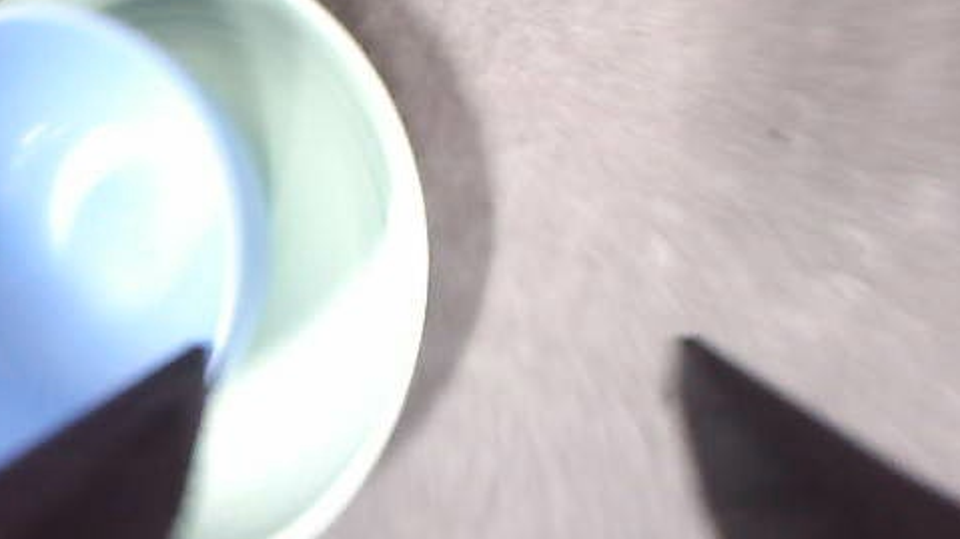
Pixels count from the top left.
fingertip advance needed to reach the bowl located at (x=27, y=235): 16.3 cm
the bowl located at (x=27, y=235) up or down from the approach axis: down
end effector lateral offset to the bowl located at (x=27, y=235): left by 13.6 cm
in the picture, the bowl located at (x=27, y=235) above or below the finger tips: above
